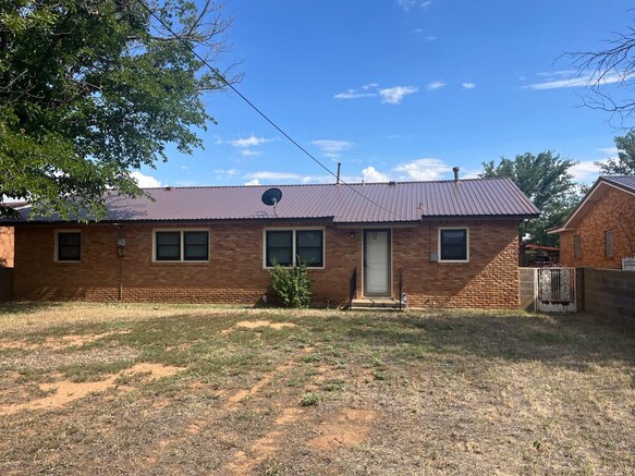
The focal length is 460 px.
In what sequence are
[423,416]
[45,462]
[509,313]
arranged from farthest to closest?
1. [509,313]
2. [423,416]
3. [45,462]

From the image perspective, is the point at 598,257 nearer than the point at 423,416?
No

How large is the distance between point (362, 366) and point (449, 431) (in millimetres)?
2256

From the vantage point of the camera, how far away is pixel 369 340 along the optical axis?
7938 millimetres

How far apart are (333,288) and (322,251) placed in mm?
1175

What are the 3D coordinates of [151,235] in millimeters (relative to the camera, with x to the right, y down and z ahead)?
(-5349, -65, 14663)

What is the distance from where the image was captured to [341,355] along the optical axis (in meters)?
6.81

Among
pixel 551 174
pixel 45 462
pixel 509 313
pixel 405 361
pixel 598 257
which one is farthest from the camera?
pixel 551 174

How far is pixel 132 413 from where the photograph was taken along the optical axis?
14.4ft

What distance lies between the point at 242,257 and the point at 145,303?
3454mm

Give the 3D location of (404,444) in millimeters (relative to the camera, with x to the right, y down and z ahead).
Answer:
(710, 1689, 3710)

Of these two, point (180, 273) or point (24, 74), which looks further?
point (180, 273)

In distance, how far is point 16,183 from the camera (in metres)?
8.53

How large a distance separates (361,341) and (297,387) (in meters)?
2.73

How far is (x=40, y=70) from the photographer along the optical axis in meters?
10.5

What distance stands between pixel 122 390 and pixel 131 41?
10825mm

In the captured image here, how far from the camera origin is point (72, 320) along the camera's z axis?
10.4m

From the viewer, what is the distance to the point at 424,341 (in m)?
7.85

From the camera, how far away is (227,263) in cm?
1429

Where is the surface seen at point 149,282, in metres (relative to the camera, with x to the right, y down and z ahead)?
(-5.41, 1.44, 14.61)

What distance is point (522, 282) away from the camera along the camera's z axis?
1300 cm

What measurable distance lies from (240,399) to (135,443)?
4.37 ft

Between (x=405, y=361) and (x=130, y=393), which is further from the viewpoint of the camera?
(x=405, y=361)
